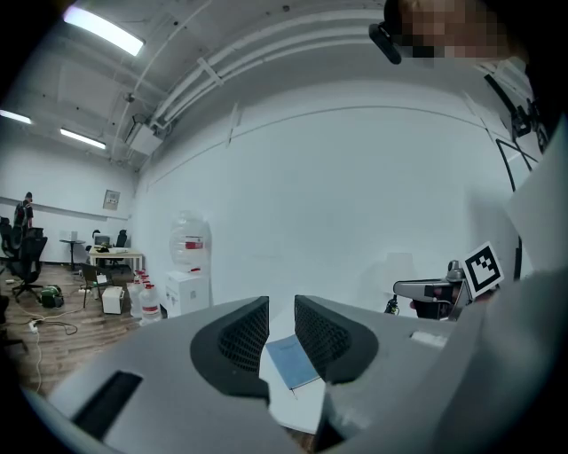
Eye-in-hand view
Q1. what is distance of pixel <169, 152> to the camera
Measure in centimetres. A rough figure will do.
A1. About 197 cm.

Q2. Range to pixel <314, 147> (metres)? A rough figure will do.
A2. About 0.83 m.

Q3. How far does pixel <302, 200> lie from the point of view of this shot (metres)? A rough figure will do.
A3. About 0.82 m.

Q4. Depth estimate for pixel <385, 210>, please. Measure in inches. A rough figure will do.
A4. About 25 in.

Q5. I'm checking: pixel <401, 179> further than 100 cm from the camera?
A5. No.

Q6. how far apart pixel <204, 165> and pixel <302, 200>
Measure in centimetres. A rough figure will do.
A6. About 124 cm.

